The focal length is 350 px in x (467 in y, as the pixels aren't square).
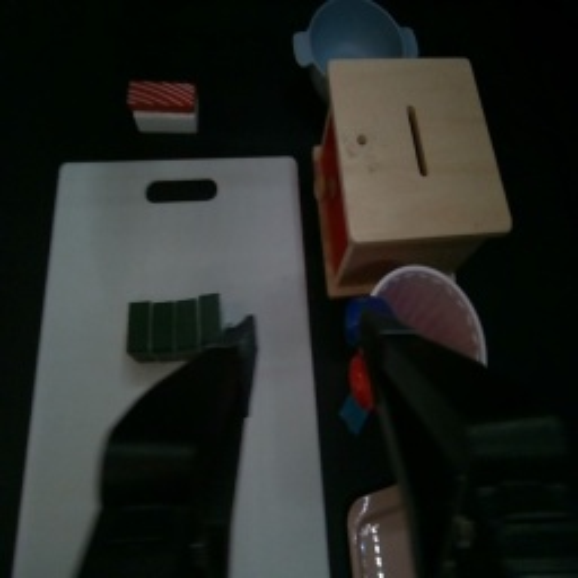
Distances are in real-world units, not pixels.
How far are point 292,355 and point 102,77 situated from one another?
14.23 inches

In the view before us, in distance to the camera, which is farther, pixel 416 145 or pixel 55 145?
pixel 55 145

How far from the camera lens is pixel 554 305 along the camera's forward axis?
0.429 meters

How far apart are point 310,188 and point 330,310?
0.119 meters

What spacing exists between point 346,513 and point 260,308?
0.180 meters

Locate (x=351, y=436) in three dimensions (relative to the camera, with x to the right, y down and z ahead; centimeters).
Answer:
(6.2, 11.4, 36.4)

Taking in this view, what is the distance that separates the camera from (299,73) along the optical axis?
1.582ft

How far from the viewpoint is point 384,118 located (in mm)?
344

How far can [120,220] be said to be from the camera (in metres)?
0.401

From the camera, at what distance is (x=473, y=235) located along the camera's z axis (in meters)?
0.328

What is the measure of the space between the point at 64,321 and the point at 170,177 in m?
0.166

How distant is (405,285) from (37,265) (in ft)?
1.262

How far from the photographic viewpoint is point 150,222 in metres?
0.404

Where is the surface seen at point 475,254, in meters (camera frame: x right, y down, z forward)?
(0.228, -0.033, 0.434)

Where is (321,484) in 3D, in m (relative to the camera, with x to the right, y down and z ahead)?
(0.030, 0.145, 0.349)

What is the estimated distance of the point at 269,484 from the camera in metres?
0.345

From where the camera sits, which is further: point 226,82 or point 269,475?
point 226,82

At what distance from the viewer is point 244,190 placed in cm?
42.6

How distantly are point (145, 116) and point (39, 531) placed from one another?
13.48 inches

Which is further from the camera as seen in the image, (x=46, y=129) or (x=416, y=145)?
(x=46, y=129)

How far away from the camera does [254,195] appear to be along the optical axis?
0.426 m
